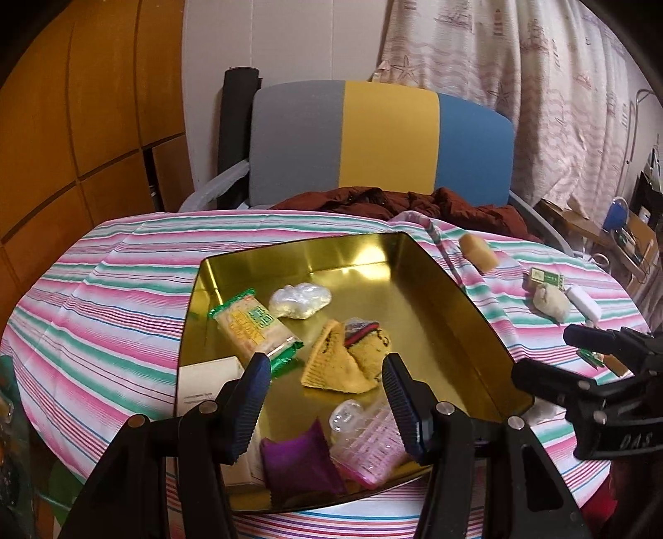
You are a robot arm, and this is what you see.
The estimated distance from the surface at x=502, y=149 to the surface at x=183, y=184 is 161 centimeters.
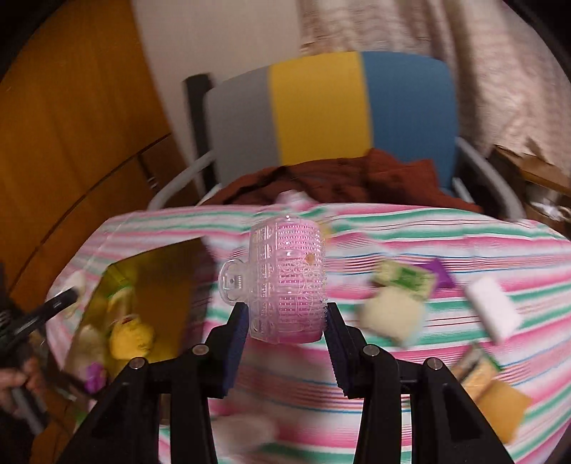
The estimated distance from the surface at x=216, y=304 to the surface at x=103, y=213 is 106 centimeters.
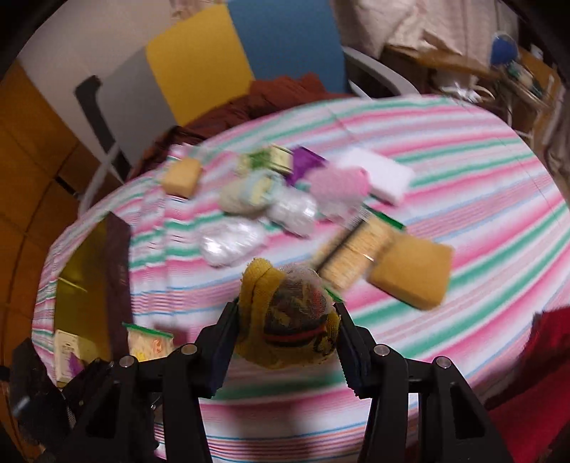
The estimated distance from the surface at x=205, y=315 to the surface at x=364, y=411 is 20 centimeters.
